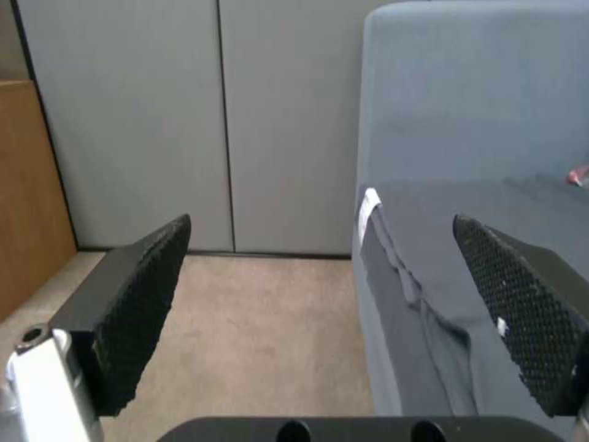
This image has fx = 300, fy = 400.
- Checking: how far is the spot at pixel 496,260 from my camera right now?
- roughly 9.6 cm
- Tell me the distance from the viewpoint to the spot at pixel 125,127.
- roughly 92.9 cm
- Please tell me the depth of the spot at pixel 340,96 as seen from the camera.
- roughly 84.9 cm
